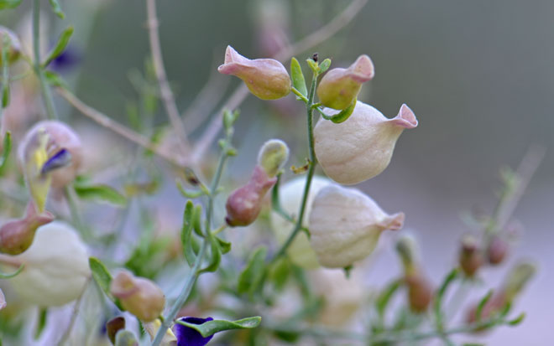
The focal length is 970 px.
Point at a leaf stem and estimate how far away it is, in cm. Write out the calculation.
Pixel: (310, 167)
Opposite edges: (278, 258), (316, 74)
Size in pixels = √((316 - 278)² + (258 - 74)²) = 188 px
Real size ≈ 3.7 cm
Depth = focal length × real size / size in pixels = 970 × 3.7 / 188 = 19.1 cm
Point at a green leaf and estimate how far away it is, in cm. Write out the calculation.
Pixel: (222, 325)
Opposite edges: (177, 322), (261, 321)
Size in pixels = √((261 - 177)² + (322 - 321)²) = 84 px
Real size ≈ 1.5 cm
Depth = focal length × real size / size in pixels = 970 × 1.5 / 84 = 17.3 cm
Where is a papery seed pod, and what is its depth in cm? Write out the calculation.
Pixel: (359, 142)
Opposite edges: (321, 163), (414, 115)
Size in pixels = √((414 - 321)² + (163 - 115)²) = 105 px
Real size ≈ 2.0 cm
Depth = focal length × real size / size in pixels = 970 × 2.0 / 105 = 18.5 cm
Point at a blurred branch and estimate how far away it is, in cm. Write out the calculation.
Pixel: (117, 126)
Opposite edges: (56, 90), (185, 167)
Size in pixels = √((185 - 56)² + (167 - 90)²) = 150 px
Real size ≈ 3.6 cm
Depth = focal length × real size / size in pixels = 970 × 3.6 / 150 = 23.3 cm
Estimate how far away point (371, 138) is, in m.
0.183
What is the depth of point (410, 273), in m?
0.265
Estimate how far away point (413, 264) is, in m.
0.264
